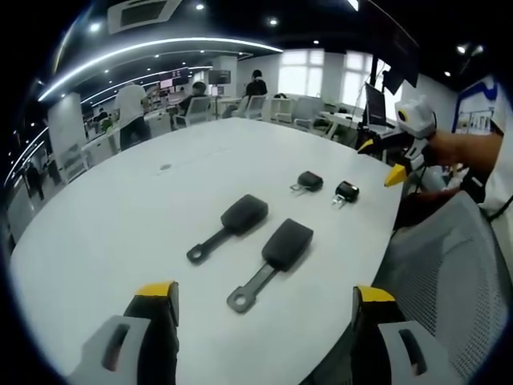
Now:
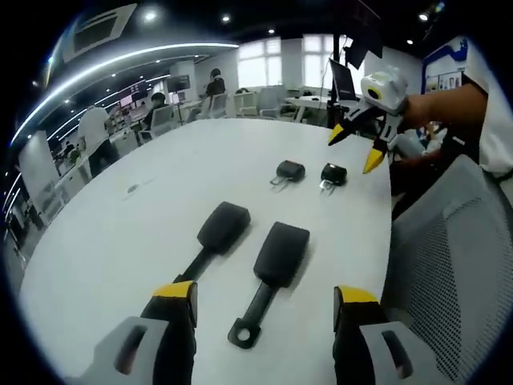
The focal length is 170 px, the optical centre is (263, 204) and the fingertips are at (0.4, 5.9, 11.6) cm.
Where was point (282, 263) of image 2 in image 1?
[286, 252]
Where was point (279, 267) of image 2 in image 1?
[283, 252]
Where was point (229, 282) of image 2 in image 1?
[239, 258]
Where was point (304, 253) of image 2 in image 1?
[305, 247]
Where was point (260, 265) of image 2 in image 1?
[268, 248]
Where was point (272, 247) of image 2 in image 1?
[281, 238]
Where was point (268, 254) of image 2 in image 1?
[276, 243]
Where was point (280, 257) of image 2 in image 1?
[285, 245]
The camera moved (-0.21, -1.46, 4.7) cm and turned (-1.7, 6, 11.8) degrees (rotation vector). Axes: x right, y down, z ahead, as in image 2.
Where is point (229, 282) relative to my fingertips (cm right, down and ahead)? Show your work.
In image 1: (239, 258)
Lens distortion: too large to triangulate
Depth by eye ~ 18.1 cm
Right of the camera ~ -4.0 cm
Down from the camera ~ 9.2 cm
From the fingertips = (right, down, depth) - fingertips = (-4.0, 9.2, 18.1) - (0.4, 5.9, 11.6) = (-4.4, 3.3, 6.5) cm
Between the fingers? no
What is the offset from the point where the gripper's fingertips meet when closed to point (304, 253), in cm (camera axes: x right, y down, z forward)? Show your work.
In image 1: (305, 247)
Lens distortion: small
With the camera's turn undone = (305, 247) rotated by (1.7, -6, -11.8) degrees = (294, 233)
Shift in y = 233 - 253 = -20 px
Pixels from centre = 233 - 204 = 29 px
Depth = (focal length * move down - pixels from centre * move ahead) / shift = (170 * (-1.46) - 29 * 4.7) / (-20) = (-248.2 - 136.3) / (-20) = -384.5 / (-20) = 19.2 cm
Right of the camera ~ 4.8 cm
Down from the camera ~ 5.8 cm
From the fingertips = (right, down, depth) - fingertips = (4.8, 5.8, 19.2) - (0.4, 5.9, 11.6) = (4.4, -0.1, 7.6) cm
Between the fingers? no
